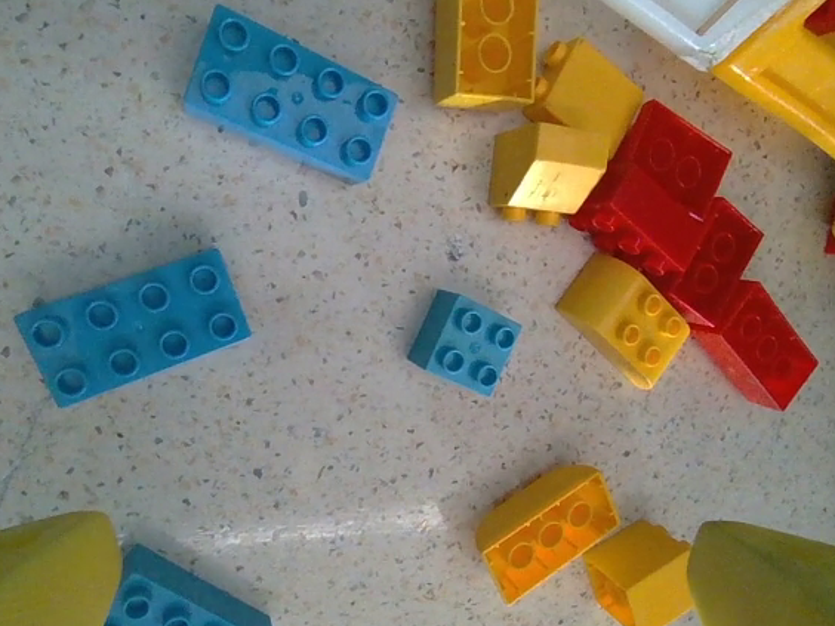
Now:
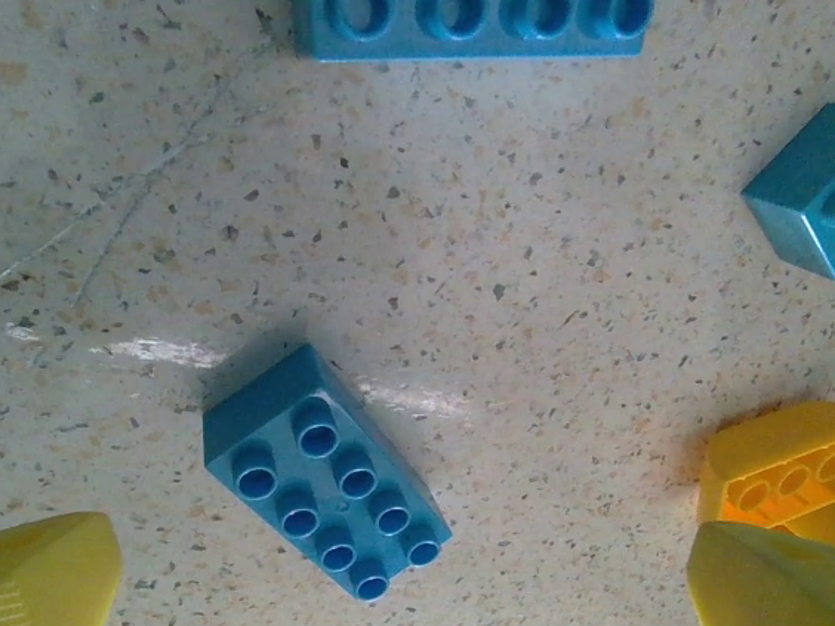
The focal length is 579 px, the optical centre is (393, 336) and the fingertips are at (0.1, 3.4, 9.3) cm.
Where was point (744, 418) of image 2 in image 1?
[511, 495]
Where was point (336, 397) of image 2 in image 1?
[152, 575]
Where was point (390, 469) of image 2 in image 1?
[205, 613]
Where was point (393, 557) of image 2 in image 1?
out of view
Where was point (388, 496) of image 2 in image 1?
out of view
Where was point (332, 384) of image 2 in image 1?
[153, 566]
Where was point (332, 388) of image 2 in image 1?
[149, 570]
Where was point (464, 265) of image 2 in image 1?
[225, 465]
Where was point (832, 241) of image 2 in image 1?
[463, 378]
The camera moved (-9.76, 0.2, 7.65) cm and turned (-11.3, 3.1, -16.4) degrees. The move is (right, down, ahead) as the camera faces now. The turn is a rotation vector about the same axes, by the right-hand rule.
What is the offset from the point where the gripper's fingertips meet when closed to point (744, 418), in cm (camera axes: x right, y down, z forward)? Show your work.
Same point in image 1: (511, 495)
Lens distortion: small
With the camera's turn undone = (511, 495) rotated by (11.3, -3.1, 16.4) degrees = (444, 399)
Disparity in x = 444 - 744 = -300 px
Pixels from centre = 444 - 393 = 51 px
Depth = (focal length * move right - pixels from centre * move ahead) / disparity = (579 * (-9.76) - 51 * 7.65) / (-300) = (-5651.04 - 390.15) / (-300) = -6041.19 / (-300) = 20.1 cm
Right of the camera = (x - centre x) * depth / focal length = (744 - 393) * 20.1 / 579 = 12.2 cm
Down from the camera = (y - centre y) * depth / focal length = (418 - 336) * 20.1 / 579 = 2.8 cm
Offset = (right, down, depth) - fingertips = (12.2, 2.8, 20.1) - (0.1, 3.4, 9.3) = (12.1, -0.6, 10.8) cm
Between the fingers? no
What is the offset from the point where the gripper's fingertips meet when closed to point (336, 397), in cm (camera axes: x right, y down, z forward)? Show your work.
Same point in image 1: (152, 575)
Lens distortion: small
With the camera's turn undone = (152, 575) rotated by (11.3, -3.1, 16.4) degrees = (86, 377)
Disparity in x = 86 - 336 = -250 px
Pixels from centre = 86 - 393 = -307 px
Depth = (focal length * move right - pixels from centre * move ahead) / disparity = (579 * (-9.76) - (-307) * 7.65) / (-250) = (-5651.04 - (-2348.55)) / (-250) = -3302.49 / (-250) = 13.2 cm
Right of the camera = (x - centre x) * depth / focal length = (336 - 393) * 13.2 / 579 = -1.3 cm
Down from the camera = (y - centre y) * depth / focal length = (397 - 336) * 13.2 / 579 = 1.4 cm
Offset = (right, down, depth) - fingertips = (-1.3, 1.4, 13.2) - (0.1, 3.4, 9.3) = (-1.4, -2.0, 3.9) cm
Between the fingers? no
